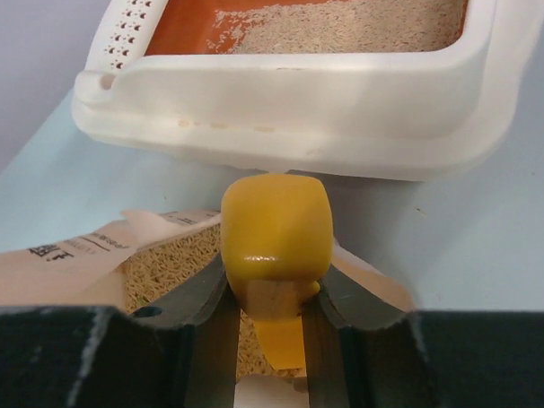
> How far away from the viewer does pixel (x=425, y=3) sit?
368 millimetres
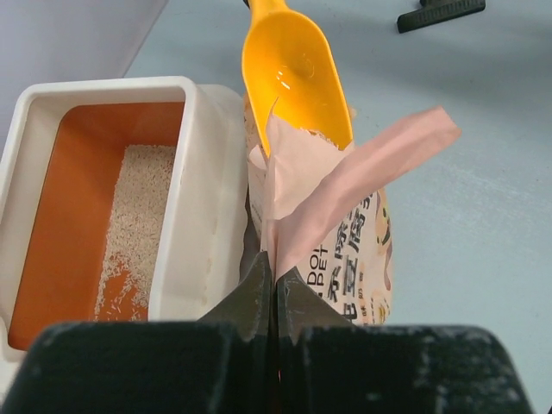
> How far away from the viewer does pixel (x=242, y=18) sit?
511 millimetres
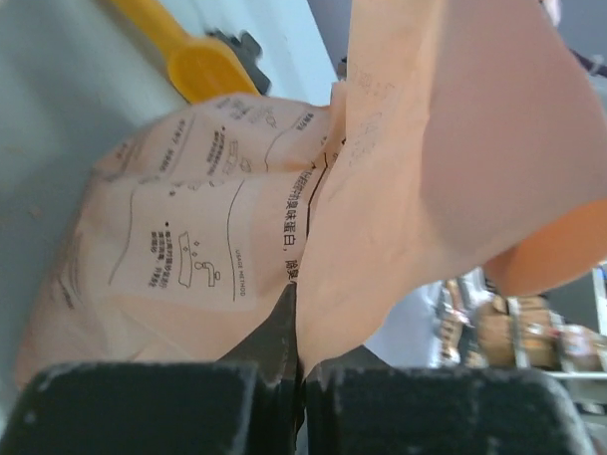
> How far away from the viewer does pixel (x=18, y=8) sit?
239 millimetres
